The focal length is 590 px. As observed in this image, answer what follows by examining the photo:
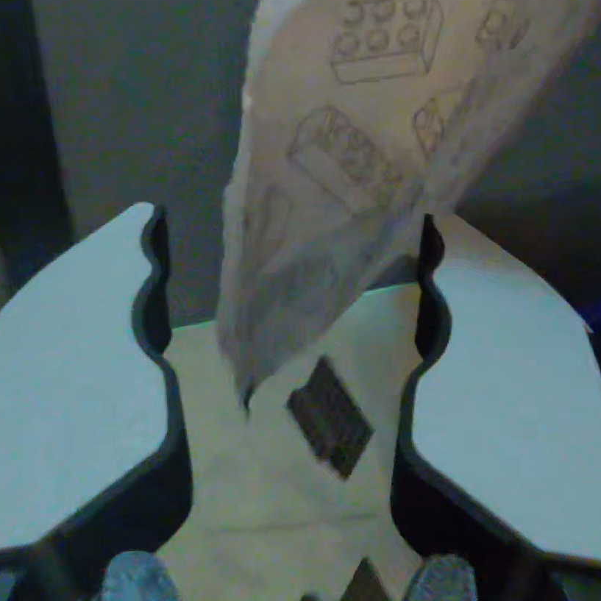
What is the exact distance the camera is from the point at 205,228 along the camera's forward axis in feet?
0.97

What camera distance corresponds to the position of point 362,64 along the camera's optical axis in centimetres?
9.8

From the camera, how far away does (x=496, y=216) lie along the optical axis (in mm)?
262

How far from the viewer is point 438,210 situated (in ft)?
0.41

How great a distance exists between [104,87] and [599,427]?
0.30 m

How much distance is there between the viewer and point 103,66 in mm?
306

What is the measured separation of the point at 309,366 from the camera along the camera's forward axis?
0.28 metres

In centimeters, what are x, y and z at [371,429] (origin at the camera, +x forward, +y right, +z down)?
(27.5, 3.3, 5.6)

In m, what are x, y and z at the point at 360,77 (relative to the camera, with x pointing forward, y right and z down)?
(0.100, 0.011, -0.040)

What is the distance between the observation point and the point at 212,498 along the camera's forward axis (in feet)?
0.96

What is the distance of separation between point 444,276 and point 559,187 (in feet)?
0.60

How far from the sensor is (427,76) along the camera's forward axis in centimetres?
10.3

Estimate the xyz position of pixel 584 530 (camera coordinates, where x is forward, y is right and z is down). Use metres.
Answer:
(0.066, 0.031, 0.024)

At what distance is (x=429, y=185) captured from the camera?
0.12 meters
